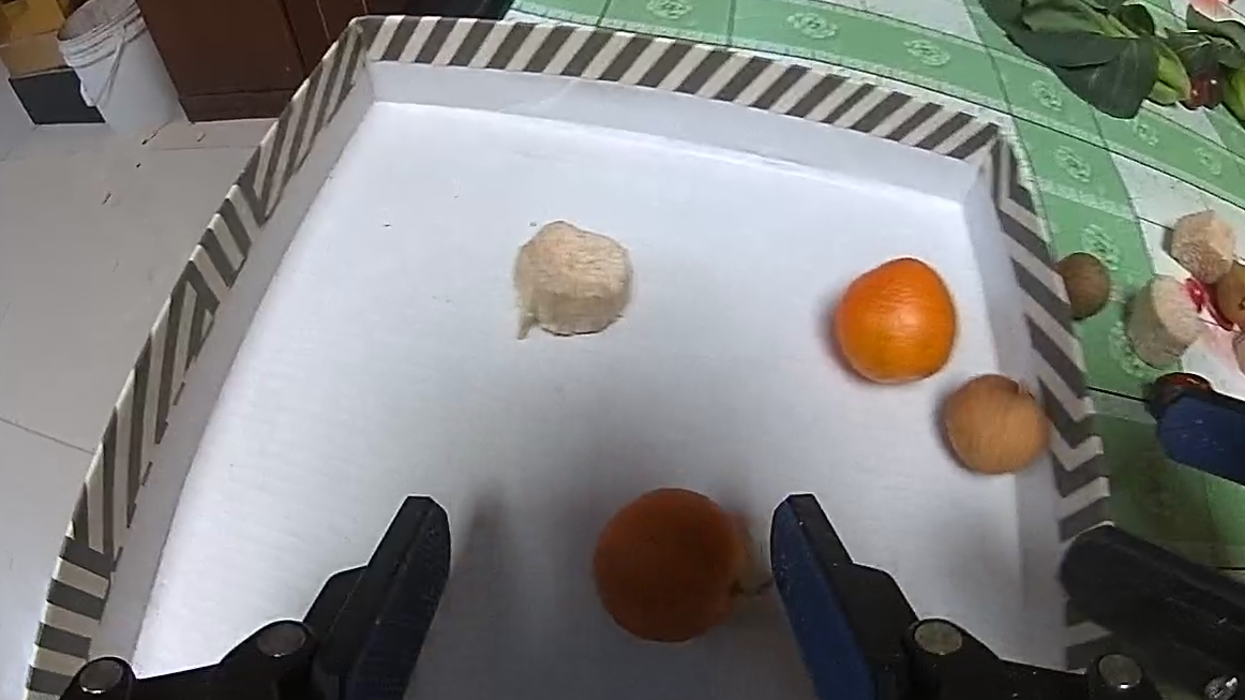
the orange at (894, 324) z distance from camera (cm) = 15.4
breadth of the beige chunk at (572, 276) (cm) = 3.0
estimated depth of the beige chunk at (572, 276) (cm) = 16.3
